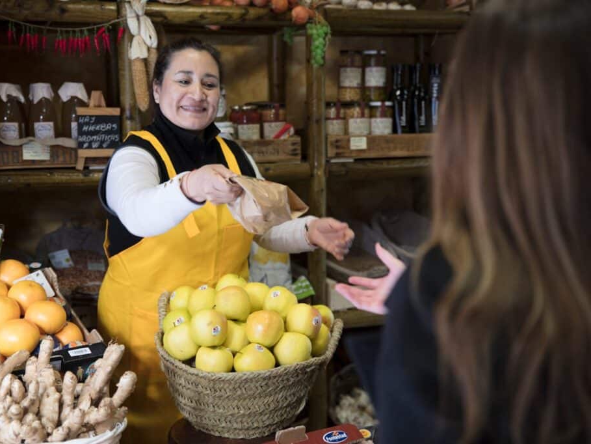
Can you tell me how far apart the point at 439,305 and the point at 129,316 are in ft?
4.90

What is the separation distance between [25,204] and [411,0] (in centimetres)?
200

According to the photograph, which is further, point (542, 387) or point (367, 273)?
point (367, 273)

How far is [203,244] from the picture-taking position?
2027mm

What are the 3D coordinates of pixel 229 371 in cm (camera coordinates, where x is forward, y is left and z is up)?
(143, 13, -30)

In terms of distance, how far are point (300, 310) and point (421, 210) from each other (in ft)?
7.43

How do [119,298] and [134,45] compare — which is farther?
[134,45]

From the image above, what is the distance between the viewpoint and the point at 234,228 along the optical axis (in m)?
2.06

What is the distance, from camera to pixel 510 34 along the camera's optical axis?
0.69m

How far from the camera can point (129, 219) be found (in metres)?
1.59

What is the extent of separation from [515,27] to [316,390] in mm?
2554

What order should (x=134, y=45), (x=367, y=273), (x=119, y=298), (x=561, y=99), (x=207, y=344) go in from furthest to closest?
(x=367, y=273) → (x=134, y=45) → (x=119, y=298) → (x=207, y=344) → (x=561, y=99)

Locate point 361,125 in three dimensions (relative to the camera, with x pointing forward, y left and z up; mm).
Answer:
(2995, -278, 402)

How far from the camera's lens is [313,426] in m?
3.10

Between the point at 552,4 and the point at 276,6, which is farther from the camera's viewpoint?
the point at 276,6

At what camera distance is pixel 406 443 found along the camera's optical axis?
0.74 meters

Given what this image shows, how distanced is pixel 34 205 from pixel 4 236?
177mm

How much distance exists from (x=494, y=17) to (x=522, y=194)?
7.0 inches

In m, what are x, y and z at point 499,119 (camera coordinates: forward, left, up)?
(0.69, -0.20, 0.10)

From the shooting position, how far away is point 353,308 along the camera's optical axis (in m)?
3.09

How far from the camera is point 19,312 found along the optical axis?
5.67 ft

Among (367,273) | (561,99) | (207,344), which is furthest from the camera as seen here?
(367,273)

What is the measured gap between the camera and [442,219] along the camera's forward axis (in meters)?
0.74
